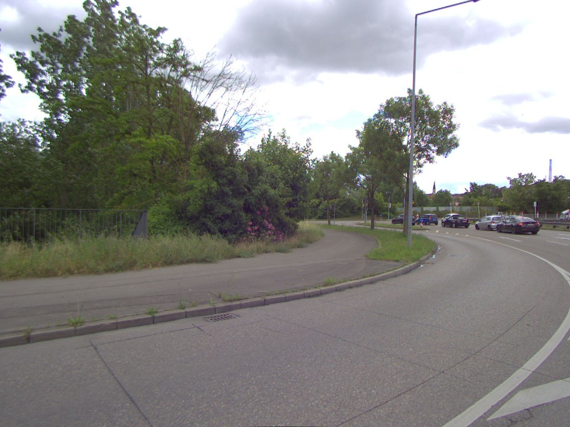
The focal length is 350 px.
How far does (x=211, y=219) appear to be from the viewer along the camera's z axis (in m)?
13.6

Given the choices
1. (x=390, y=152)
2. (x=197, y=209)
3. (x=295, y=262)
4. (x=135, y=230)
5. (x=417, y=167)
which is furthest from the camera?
(x=417, y=167)

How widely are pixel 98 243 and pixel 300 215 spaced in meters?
11.2

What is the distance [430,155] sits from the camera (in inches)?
966

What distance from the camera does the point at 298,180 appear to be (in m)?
17.7

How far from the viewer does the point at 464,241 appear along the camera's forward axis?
21.8 meters

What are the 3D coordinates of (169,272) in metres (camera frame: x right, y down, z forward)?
(-2.64, 1.29, 8.02)

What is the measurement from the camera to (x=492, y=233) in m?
28.1

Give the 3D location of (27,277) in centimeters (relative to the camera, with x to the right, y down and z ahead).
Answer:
(-518, 124, 712)

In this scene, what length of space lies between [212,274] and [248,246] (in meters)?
4.25

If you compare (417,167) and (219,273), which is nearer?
(219,273)

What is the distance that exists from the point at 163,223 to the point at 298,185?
23.2ft

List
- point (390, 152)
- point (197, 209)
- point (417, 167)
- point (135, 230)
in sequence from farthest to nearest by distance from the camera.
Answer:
point (417, 167)
point (390, 152)
point (197, 209)
point (135, 230)

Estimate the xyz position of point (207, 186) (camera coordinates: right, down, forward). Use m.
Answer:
(-2.97, -1.00, 13.49)

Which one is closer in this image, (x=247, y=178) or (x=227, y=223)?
(x=227, y=223)

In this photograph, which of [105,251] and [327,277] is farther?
[105,251]

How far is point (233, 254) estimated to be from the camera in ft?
37.9

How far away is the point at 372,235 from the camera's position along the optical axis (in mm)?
23565

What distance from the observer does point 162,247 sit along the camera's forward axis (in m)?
9.69

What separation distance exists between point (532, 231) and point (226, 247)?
2930 cm

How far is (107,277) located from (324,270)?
5.04 m

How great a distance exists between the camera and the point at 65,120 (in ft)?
85.4

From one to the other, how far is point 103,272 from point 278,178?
10.6 metres
